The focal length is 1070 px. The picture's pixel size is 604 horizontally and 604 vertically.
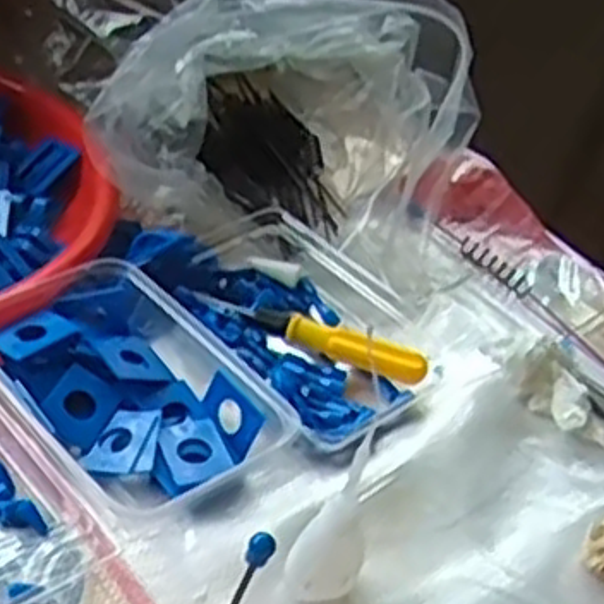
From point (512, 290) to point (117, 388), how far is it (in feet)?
0.945

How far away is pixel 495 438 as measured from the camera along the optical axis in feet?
1.971

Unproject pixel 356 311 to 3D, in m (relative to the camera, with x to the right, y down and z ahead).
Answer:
(0.032, 0.006, 0.651)

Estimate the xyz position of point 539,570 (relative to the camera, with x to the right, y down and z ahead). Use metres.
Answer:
(0.116, 0.132, 0.526)

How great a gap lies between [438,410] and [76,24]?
354mm

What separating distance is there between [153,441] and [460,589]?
6.64 inches

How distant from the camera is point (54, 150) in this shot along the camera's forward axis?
2.319 ft

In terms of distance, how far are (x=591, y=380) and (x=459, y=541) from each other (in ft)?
0.529

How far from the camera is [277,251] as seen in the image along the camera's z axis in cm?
67.8

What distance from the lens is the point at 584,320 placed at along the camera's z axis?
70.3 centimetres

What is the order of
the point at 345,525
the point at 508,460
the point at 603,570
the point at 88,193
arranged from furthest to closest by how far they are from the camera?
the point at 88,193
the point at 508,460
the point at 603,570
the point at 345,525

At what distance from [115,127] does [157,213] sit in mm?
60

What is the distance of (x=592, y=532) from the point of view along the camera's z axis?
1.755 feet

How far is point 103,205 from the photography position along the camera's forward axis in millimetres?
659

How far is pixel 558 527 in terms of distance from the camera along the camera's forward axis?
552 mm

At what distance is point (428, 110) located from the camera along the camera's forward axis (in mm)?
742

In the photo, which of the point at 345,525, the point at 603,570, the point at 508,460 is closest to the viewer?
the point at 345,525

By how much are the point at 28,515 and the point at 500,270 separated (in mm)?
372

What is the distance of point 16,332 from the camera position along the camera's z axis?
22.30 inches

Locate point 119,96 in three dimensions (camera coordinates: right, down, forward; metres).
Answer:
(-0.116, -0.130, 0.681)

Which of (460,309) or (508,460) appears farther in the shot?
(460,309)

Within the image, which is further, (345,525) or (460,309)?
(460,309)

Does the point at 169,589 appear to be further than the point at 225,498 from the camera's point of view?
No
